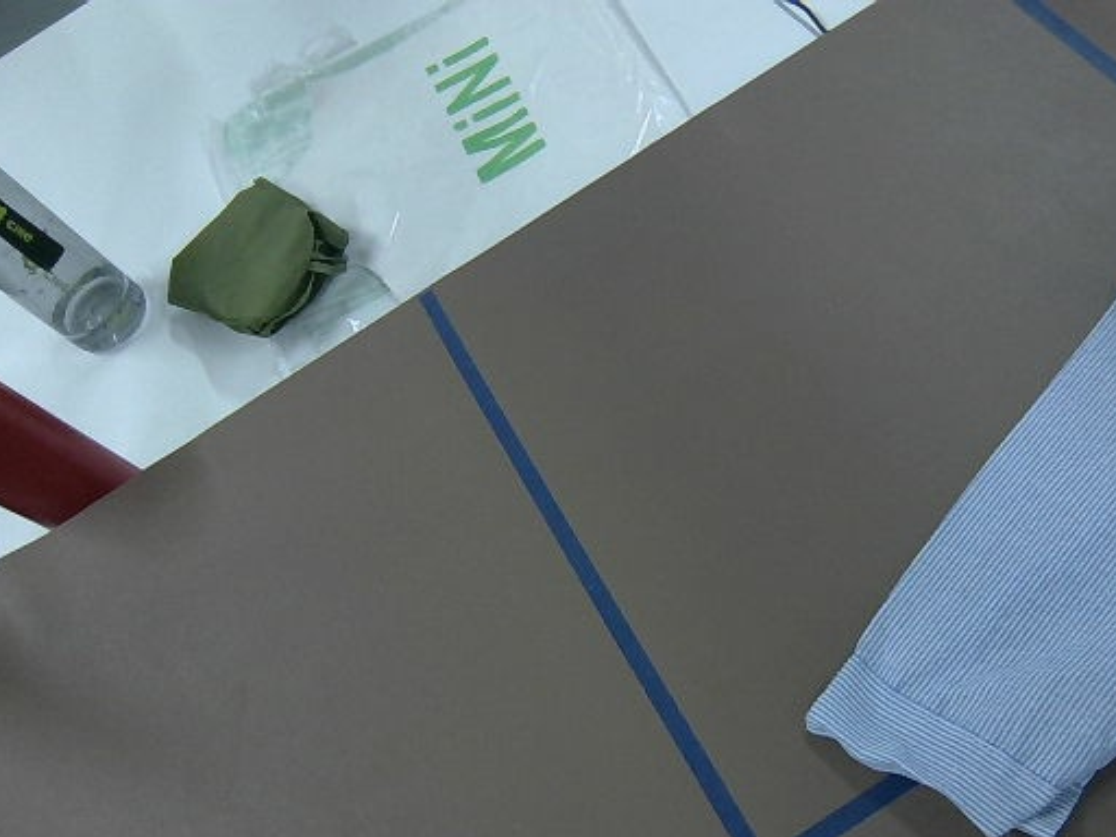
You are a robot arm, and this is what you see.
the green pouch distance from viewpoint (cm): 75.5
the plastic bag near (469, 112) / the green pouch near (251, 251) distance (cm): 20.8
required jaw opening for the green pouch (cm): 11.1
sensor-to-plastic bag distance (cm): 82.0
